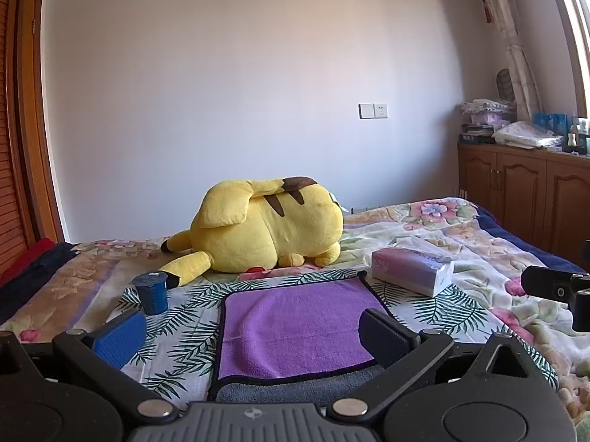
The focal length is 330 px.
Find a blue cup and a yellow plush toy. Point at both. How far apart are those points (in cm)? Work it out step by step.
Blue cup: at (149, 284), depth ~ 56.3 cm
Yellow plush toy: at (245, 224), depth ~ 76.0 cm
Gap in the image plane ~ 20.0 cm
Depth gap = 76.0 - 56.3 = 19.7 cm
Straight-line distance = sqrt(gap in the image plane**2 + depth gap**2) = sqrt(20.0**2 + 19.7**2) = 28.1 cm
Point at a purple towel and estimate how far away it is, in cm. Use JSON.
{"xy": [285, 330], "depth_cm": 49.1}
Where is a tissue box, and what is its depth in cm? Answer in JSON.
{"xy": [420, 272], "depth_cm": 54.1}
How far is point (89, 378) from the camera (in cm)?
6.8
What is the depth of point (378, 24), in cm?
151.2
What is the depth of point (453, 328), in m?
0.428
